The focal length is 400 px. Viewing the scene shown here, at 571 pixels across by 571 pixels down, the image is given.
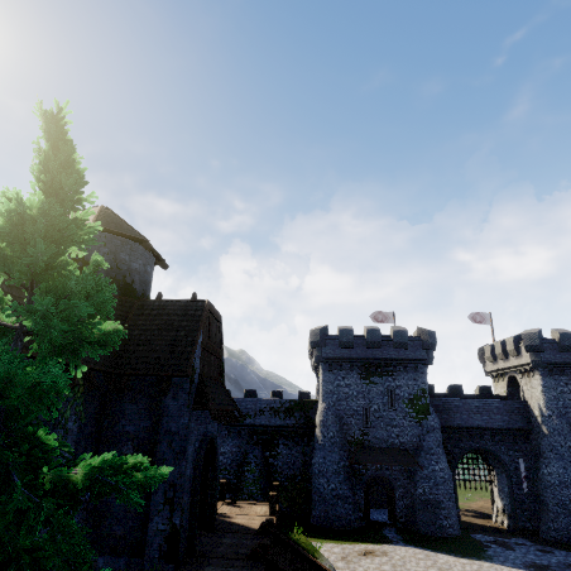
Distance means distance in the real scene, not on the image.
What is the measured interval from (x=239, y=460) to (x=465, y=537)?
20.3 metres

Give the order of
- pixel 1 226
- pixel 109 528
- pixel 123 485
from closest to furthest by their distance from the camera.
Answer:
pixel 123 485, pixel 1 226, pixel 109 528

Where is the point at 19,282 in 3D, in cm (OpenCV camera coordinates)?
(-377, -4, 551)

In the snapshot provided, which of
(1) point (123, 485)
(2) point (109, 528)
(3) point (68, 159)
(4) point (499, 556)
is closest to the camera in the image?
(1) point (123, 485)

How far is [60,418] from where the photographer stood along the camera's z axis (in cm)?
1094

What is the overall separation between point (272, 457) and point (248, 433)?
3239 millimetres

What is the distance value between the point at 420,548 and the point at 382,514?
36.0 ft

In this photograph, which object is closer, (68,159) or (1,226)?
(1,226)

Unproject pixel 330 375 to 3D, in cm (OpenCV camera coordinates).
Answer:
(415, 863, 3906)

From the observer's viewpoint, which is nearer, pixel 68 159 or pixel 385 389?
pixel 68 159

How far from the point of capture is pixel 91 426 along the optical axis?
13007mm

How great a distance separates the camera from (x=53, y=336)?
539cm

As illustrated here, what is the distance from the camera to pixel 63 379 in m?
4.43

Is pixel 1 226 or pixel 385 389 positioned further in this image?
pixel 385 389

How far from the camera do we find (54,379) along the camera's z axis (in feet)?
14.6

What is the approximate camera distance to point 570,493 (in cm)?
3481

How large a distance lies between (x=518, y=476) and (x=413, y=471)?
35.5ft

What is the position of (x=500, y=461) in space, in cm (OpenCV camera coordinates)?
(1999, 1648, 3931)

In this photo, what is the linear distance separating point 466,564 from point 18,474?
102 feet

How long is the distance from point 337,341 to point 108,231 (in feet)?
89.3

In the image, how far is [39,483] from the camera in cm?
459

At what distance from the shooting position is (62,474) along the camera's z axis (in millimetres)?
4843

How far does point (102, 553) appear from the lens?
41.5 ft
